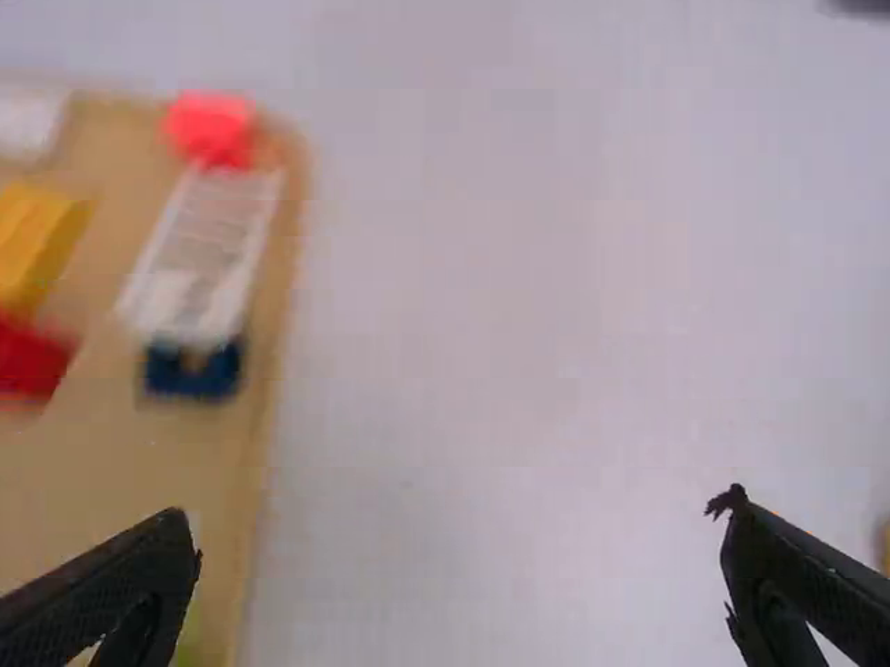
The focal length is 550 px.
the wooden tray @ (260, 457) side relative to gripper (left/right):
Left
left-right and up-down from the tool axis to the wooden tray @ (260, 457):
Left: 88 millimeters; down: 82 millimeters
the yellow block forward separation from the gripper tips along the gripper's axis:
157 millimeters
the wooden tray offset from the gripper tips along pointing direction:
124 millimeters
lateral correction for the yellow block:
Left
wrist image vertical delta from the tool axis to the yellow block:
Up: 6 millimeters
